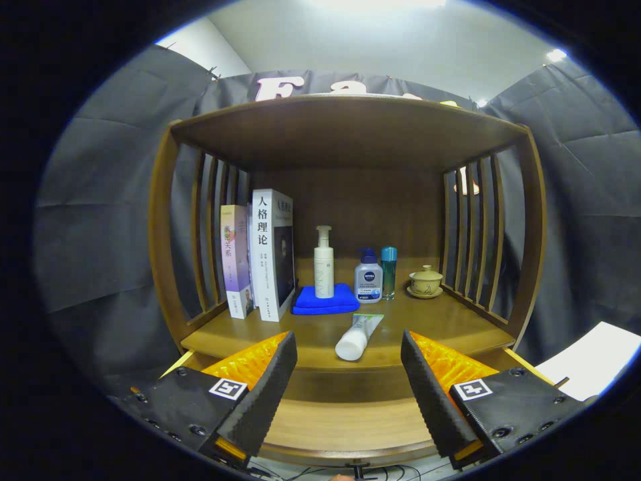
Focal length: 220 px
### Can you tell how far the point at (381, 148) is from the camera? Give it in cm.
38.4

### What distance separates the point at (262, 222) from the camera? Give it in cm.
36.6

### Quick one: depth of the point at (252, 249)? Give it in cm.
42.2

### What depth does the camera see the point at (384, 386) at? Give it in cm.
28.2

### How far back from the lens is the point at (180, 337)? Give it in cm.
26.2

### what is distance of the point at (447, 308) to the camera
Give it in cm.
38.0

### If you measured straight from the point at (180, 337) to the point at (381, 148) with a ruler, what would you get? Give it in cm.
52.5

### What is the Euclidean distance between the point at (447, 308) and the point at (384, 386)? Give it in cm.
22.6

